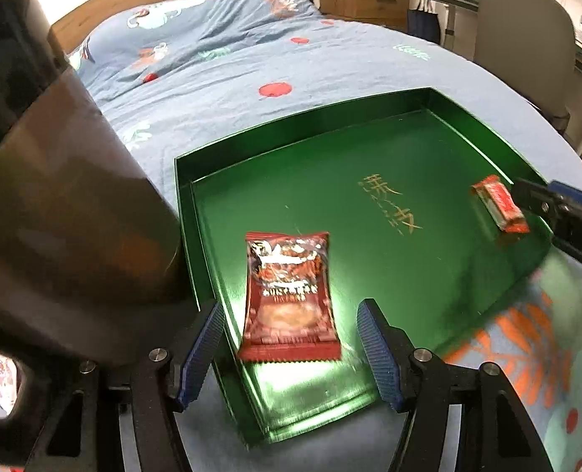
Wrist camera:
Is distance camera to the spot at pixel column 264, row 429 smaller than 6 inches?
Yep.

is the spot at pixel column 499, row 197 closer than 3 inches to the camera
Nope.

From where the camera is, is the spot at pixel column 88, row 298 the more distant one compared to the spot at pixel column 374, row 242?
Nope.

